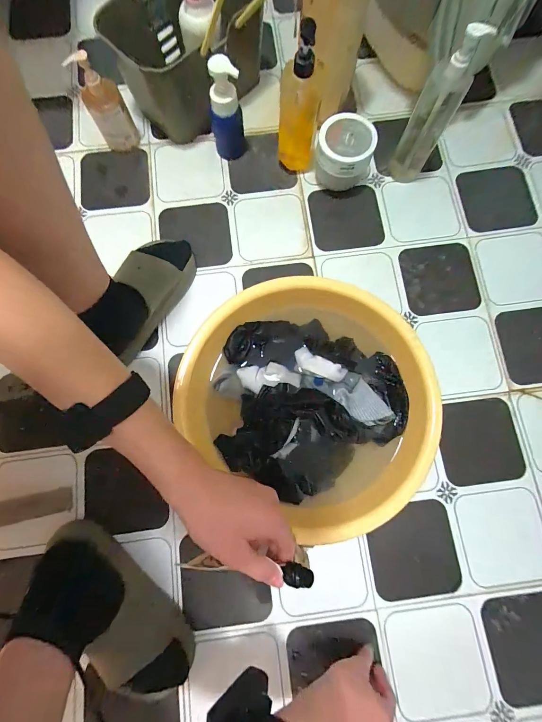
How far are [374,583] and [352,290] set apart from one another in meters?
0.461

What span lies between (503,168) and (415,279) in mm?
300

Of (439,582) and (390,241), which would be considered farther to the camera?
(390,241)

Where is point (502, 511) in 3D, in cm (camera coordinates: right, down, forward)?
(37.7, 24.5, 50.2)

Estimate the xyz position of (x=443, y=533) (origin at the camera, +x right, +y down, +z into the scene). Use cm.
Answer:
(27.9, 27.9, 50.1)

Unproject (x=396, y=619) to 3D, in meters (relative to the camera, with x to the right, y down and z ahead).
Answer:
(0.191, 0.395, 0.471)

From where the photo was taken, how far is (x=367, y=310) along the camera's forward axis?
0.451 metres

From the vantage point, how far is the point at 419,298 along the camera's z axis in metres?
0.578

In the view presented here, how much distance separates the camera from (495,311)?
1.873 ft

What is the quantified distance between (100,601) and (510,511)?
0.630 meters

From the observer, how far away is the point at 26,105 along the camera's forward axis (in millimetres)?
251

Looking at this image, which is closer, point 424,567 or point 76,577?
point 76,577

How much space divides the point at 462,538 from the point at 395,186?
2.157 feet

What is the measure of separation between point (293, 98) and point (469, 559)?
0.801 m

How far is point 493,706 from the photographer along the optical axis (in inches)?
17.39

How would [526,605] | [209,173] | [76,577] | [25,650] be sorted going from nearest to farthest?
[25,650] < [76,577] < [526,605] < [209,173]

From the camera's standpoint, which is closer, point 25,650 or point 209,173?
point 25,650

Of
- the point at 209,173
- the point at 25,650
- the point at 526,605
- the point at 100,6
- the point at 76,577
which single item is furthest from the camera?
the point at 100,6

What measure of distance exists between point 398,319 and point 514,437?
12.76 inches

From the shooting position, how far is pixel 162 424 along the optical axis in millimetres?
278

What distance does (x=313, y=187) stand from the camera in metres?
0.623

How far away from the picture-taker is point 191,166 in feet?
2.028

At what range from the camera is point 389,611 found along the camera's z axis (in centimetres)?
47.3
